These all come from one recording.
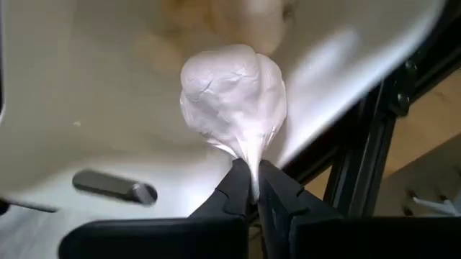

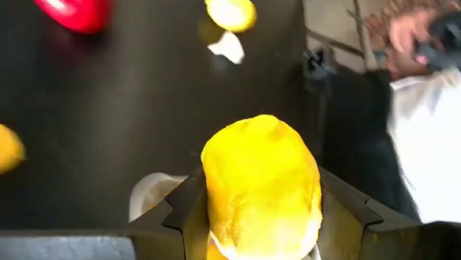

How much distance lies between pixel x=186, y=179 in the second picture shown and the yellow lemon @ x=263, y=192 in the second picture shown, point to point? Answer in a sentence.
It's about 27 mm.

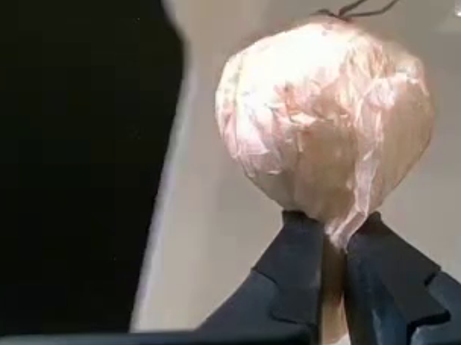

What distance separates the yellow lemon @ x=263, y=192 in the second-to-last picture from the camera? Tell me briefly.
Maybe 79 mm.

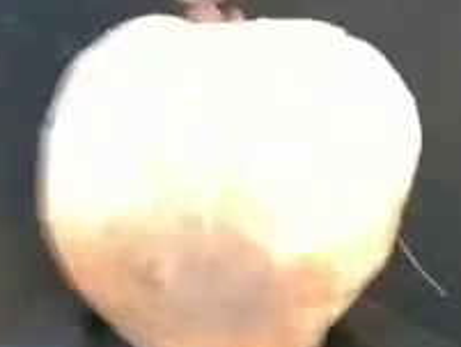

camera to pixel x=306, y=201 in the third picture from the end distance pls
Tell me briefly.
Maybe 80 mm.

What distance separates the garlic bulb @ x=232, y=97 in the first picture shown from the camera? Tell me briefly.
101 mm.

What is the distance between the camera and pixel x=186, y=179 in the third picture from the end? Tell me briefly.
Roughly 88 mm from the viewpoint.

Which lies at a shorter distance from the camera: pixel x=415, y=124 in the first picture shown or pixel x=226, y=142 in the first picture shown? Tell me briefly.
Looks like pixel x=226, y=142 in the first picture shown.

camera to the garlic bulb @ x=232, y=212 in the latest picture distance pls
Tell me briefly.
Estimated at 80 mm.

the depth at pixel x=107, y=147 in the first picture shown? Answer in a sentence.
It's about 157 mm away.

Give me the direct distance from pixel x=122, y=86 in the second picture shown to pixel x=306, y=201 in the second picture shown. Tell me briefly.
Roughly 273 mm.

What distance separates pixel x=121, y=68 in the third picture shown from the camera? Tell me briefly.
Approximately 193 mm.

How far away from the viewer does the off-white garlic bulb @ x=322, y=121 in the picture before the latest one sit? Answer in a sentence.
That's 95 mm.

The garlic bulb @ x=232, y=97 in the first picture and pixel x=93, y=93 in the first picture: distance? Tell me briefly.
Just about 102 mm.

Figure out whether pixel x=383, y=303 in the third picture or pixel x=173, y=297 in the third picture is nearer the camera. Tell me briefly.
Looks like pixel x=383, y=303 in the third picture.

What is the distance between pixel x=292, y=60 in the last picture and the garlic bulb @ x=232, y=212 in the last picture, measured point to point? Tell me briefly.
Close to 20 mm.

